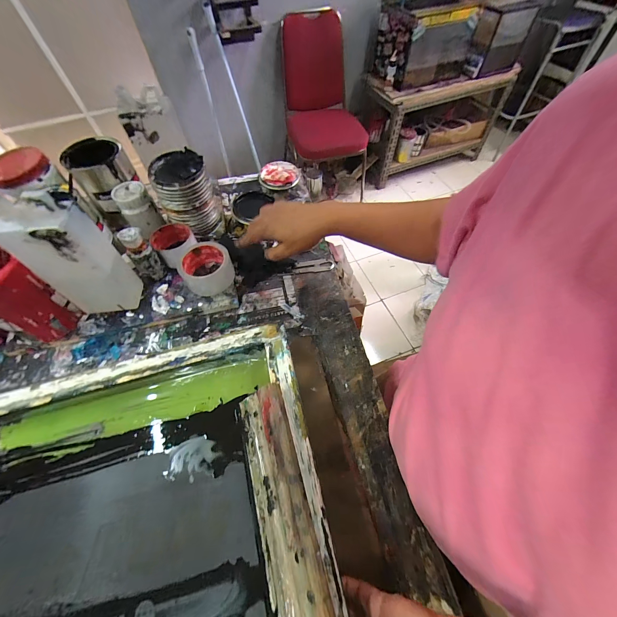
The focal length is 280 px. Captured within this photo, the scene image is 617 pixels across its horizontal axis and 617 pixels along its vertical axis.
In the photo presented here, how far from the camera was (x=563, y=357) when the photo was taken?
0.586 feet

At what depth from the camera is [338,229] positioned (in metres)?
0.43

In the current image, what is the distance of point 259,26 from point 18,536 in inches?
75.31

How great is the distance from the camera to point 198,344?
0.42 meters

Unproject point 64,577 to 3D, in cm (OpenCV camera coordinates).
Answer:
(-28.0, 30.8, 32.4)

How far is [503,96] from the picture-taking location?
1.96 meters

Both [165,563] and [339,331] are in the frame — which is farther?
[339,331]

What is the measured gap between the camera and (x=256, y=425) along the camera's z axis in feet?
1.16

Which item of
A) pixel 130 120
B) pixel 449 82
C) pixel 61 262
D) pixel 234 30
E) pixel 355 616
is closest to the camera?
pixel 355 616

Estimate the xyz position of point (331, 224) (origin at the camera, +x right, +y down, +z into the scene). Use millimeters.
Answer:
(34, -126, 424)

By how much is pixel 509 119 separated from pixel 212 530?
9.292 ft

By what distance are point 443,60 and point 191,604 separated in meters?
2.32

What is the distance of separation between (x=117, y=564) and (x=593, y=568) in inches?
17.41

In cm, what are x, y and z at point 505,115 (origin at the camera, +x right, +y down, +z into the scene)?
(139.8, -136.7, 200.2)

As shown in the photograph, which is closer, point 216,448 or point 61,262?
point 216,448

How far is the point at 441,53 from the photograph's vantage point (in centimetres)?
158.6

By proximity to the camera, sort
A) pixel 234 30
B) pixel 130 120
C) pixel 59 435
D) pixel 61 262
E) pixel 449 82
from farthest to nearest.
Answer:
pixel 449 82 > pixel 234 30 > pixel 130 120 > pixel 61 262 > pixel 59 435

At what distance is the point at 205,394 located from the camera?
1.373 ft

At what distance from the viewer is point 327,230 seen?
432 mm

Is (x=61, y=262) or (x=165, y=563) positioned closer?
(x=165, y=563)

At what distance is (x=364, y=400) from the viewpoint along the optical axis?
44.6 centimetres

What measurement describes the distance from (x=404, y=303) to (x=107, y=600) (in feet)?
4.83

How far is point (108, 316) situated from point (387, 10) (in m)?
2.08
